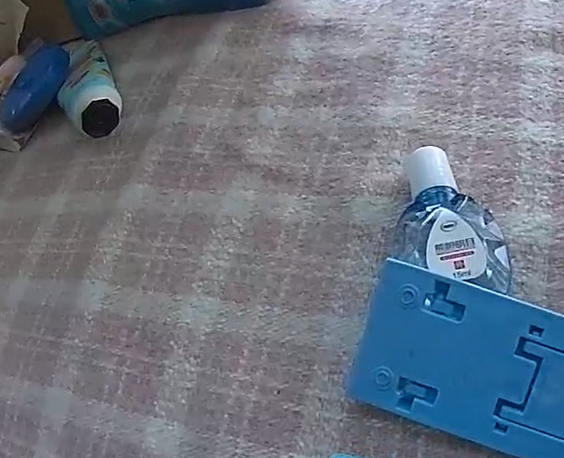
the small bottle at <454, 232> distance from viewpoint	13.1 cm.
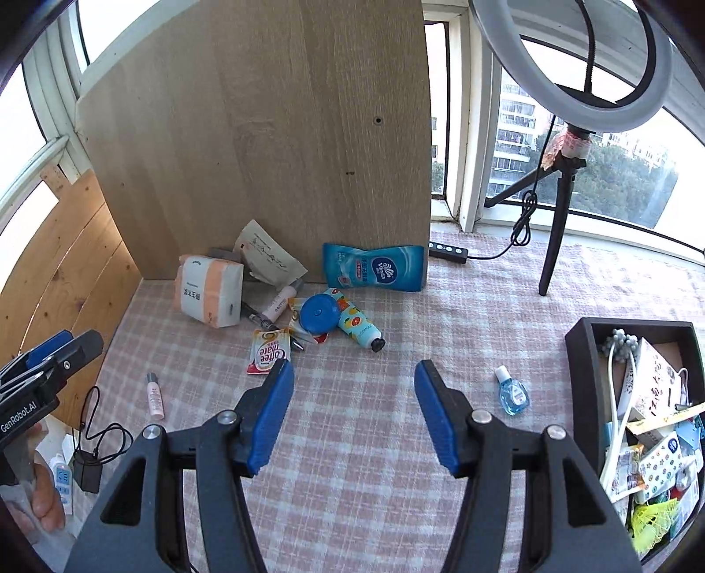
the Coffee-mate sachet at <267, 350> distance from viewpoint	31.3 cm.
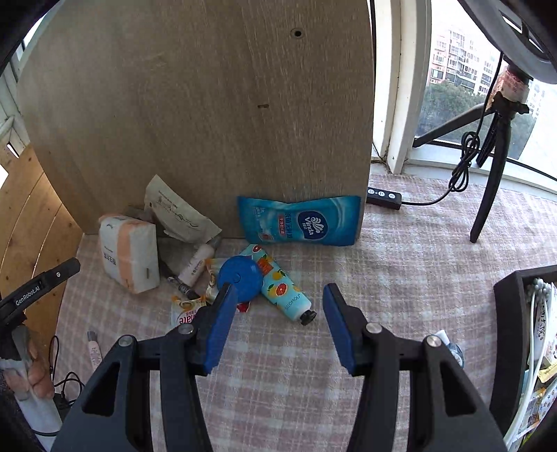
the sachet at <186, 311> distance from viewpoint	20.8 cm.
